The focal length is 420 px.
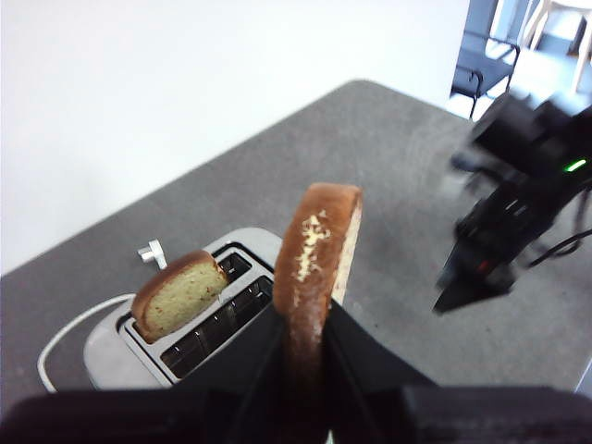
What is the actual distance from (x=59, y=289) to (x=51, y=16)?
16.91 inches

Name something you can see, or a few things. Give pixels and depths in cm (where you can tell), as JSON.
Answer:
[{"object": "toaster", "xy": [112, 347], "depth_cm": 43.2}, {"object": "white cord", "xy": [62, 334]}, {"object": "bread", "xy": [319, 240], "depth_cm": 10.7}]

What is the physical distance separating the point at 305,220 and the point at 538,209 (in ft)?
1.275

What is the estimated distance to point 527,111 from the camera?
15.25 inches

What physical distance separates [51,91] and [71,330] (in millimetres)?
375

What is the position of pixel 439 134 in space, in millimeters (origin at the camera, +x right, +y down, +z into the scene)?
(325, -209, 1001)

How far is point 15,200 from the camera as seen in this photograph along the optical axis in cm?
69.6

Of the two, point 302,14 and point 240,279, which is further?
point 302,14

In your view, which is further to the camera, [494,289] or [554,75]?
[554,75]

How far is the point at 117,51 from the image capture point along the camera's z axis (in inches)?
27.57

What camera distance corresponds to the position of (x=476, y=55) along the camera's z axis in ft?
6.844

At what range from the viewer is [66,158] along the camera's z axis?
72.6cm

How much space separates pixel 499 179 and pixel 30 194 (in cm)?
71.7

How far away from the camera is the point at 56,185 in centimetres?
73.7

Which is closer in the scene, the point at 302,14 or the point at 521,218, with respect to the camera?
the point at 521,218

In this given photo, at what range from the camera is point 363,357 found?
90mm

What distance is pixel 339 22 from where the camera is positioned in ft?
3.495

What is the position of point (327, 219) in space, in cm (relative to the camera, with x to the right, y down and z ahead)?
(0.7, -0.1, 11.1)
